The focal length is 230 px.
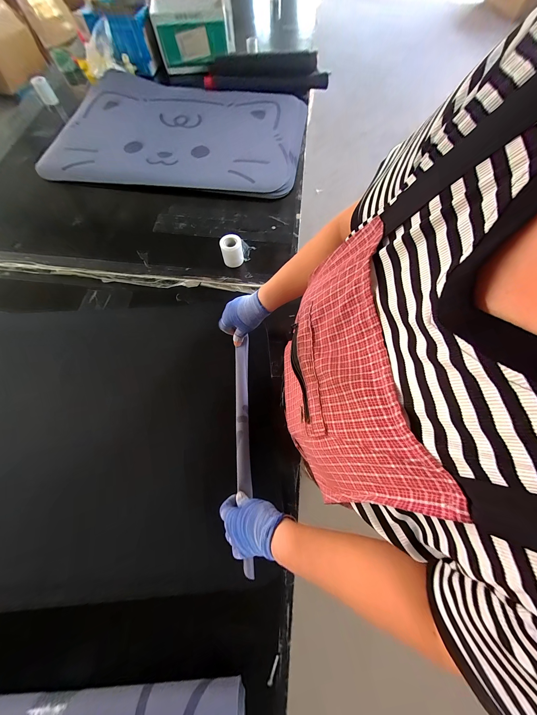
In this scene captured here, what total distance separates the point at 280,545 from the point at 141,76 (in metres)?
1.970

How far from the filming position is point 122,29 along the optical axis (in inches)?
41.19

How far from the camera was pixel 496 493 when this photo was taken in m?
0.127

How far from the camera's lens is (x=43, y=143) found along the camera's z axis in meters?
1.004

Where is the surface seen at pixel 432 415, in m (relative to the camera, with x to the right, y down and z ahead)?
(0.116, 0.041, 0.161)

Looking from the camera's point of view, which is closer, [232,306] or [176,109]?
[232,306]

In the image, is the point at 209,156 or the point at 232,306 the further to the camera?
the point at 209,156

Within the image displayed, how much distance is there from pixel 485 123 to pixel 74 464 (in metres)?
0.721

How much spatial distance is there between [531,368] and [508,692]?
258 mm

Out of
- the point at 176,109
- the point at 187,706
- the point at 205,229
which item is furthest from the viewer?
the point at 176,109

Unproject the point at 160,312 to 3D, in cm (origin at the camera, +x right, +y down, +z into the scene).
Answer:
(-30.1, -12.7, 63.7)

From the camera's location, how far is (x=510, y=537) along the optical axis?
0.398ft

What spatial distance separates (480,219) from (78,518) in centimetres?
68.8

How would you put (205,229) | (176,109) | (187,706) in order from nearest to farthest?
1. (187,706)
2. (205,229)
3. (176,109)

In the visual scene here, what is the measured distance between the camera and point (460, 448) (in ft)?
0.473

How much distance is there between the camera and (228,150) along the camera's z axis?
83.0cm

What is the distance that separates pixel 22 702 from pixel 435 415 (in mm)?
744

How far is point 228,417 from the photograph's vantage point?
22.58 inches

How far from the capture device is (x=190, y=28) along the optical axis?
1017mm

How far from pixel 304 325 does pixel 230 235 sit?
48.2cm

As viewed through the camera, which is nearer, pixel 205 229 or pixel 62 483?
pixel 62 483

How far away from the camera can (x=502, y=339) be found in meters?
0.129

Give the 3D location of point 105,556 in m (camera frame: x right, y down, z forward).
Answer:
(-0.294, 0.358, 0.410)
